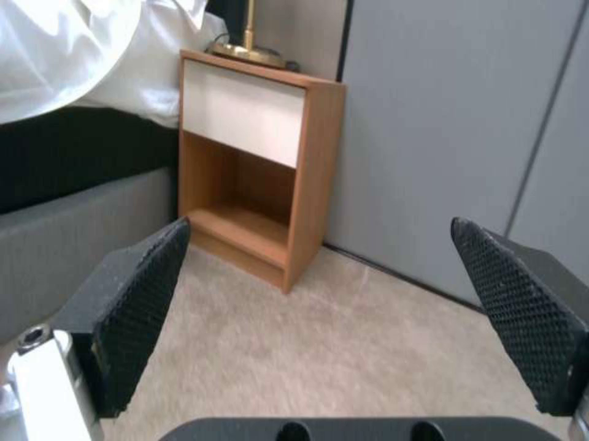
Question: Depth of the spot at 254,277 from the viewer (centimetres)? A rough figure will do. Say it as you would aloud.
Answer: Eighty-eight centimetres

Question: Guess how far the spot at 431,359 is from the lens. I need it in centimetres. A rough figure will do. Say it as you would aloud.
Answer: Seventy-five centimetres

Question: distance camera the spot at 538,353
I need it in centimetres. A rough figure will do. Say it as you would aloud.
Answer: Eight centimetres

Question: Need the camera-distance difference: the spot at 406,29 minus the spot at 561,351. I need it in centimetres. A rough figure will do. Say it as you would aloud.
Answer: Eighty-one centimetres

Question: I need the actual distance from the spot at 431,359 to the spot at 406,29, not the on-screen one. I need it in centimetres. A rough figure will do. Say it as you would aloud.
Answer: Seventy centimetres

